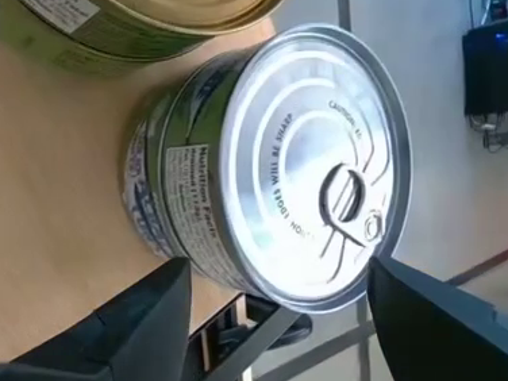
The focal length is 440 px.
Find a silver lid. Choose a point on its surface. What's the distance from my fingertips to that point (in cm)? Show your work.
Where the fingertips would meet: at (286, 273), depth ~ 10.9 cm
Silver lid: at (310, 164), depth ~ 12.6 cm
Forward = object depth - fingertip depth = 12.6 - 10.9 = 1.7 cm
Right of the fingertips ~ 0.8 cm
Down from the fingertips ~ -2.9 cm
Distance = sqrt(forward**2 + right**2 + down**2) = sqrt(1.7**2 + 0.8**2 + (-2.9)**2) = 3.5 cm
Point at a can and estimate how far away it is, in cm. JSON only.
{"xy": [138, 4], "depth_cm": 9.6}
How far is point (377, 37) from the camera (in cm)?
190.4
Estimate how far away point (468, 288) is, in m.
2.568
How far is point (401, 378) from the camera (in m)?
0.088
